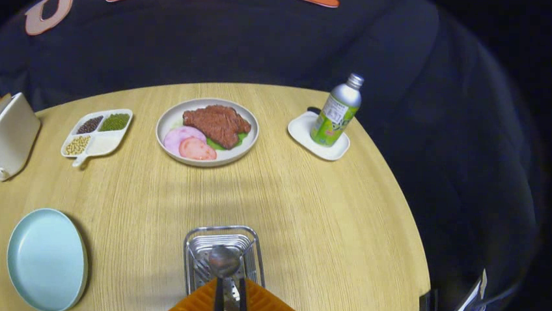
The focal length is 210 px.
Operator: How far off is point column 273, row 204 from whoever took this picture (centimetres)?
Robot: 34.1
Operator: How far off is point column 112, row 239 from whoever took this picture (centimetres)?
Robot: 22.5
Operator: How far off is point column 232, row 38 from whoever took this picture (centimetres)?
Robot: 54.3
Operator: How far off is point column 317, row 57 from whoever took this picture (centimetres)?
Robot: 63.6
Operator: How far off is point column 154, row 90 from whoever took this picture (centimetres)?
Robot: 53.5
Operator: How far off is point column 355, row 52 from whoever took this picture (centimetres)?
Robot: 62.2
